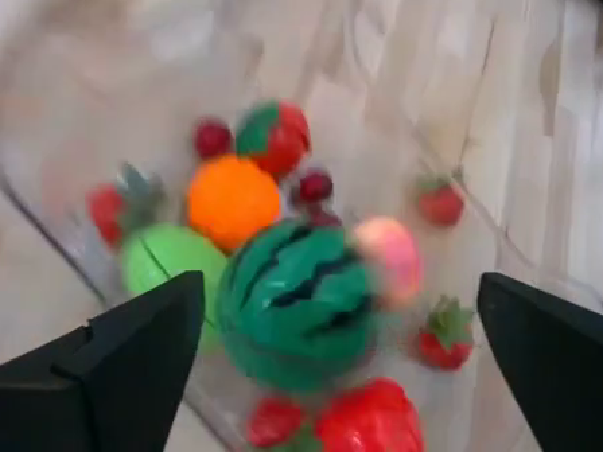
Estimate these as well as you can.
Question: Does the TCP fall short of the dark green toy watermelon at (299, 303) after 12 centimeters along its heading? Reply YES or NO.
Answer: NO

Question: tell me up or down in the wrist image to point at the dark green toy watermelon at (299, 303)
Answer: Needs to go down.

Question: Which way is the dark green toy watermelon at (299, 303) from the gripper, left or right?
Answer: Hmm, left.

